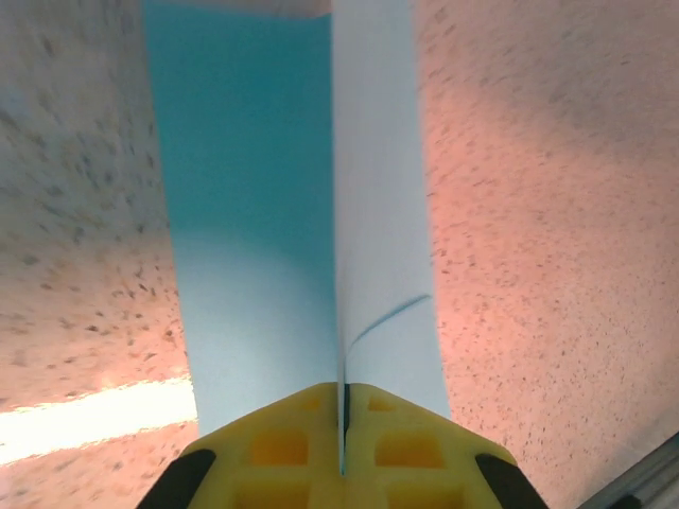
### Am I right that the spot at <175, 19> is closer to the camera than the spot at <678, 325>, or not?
Yes.

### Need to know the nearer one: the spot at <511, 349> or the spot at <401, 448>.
The spot at <401, 448>.

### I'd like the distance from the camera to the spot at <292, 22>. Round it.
Around 0.15 m.

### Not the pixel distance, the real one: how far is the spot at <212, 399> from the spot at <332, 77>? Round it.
Around 0.13 m.

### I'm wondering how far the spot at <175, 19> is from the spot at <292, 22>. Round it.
Around 0.04 m.

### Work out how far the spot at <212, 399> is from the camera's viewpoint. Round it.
Around 0.15 m.

